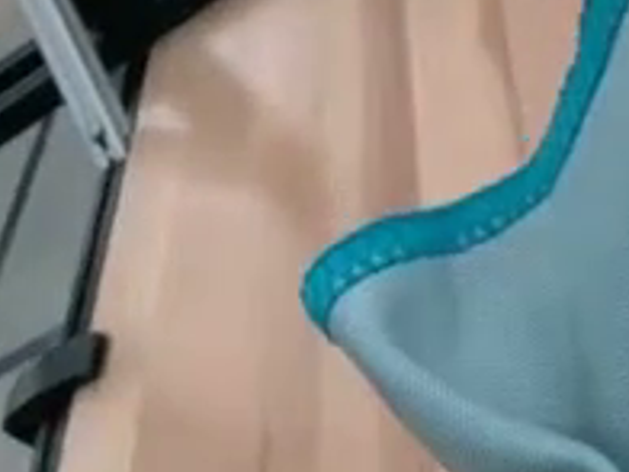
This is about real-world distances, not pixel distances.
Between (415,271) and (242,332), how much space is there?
0.309 meters

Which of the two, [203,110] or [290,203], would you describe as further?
[203,110]

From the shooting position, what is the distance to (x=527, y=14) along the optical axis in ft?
1.422

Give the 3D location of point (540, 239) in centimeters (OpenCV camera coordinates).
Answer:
(2.6, 0.0, 11.6)

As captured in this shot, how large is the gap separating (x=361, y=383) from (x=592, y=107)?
0.252 metres

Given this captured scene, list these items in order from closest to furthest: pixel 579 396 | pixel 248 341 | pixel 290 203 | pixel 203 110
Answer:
pixel 579 396 < pixel 248 341 < pixel 290 203 < pixel 203 110

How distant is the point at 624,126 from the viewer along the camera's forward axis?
11.0cm

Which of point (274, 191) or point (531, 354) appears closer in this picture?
point (531, 354)

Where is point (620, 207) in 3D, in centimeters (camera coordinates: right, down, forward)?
(3.3, -0.3, 11.0)

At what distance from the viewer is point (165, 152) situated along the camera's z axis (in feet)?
1.900

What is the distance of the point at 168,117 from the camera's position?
603 millimetres

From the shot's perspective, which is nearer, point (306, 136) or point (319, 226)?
point (319, 226)

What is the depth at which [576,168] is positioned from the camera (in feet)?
0.373

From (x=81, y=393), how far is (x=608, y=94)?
1.296 feet

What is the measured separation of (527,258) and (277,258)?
1.073ft

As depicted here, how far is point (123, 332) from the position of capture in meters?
0.487

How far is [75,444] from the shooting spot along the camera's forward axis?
452 millimetres

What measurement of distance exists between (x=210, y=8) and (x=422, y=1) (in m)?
0.202

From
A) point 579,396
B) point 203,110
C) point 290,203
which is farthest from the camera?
point 203,110

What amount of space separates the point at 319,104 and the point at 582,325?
39.8 centimetres

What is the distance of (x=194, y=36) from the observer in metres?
0.653

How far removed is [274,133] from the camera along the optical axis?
1.682 ft

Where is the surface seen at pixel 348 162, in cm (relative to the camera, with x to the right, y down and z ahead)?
(1.6, -3.1, 45.3)
